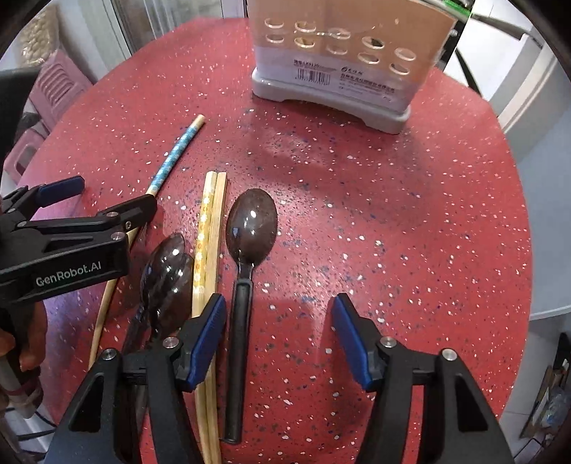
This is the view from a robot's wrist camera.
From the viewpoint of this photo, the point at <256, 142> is 16.8 cm away.
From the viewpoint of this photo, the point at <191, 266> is 12.8 cm away.
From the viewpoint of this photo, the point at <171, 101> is 19.4 cm away.
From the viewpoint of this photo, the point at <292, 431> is 9.5 cm away.
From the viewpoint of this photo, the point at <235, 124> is 17.7 cm away.
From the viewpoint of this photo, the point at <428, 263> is 13.7 cm away.
